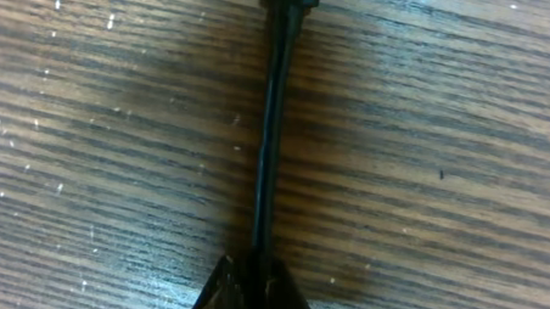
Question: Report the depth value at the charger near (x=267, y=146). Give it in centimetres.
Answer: 8.8 centimetres

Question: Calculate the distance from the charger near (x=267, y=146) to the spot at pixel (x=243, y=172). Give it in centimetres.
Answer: 0.9 centimetres

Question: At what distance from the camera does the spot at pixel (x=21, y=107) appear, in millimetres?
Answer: 91 millimetres

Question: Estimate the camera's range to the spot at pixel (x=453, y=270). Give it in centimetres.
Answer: 9.7 centimetres

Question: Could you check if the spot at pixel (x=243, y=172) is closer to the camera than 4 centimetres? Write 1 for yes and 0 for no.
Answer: 0

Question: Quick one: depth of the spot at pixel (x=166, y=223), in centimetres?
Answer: 9.7 centimetres

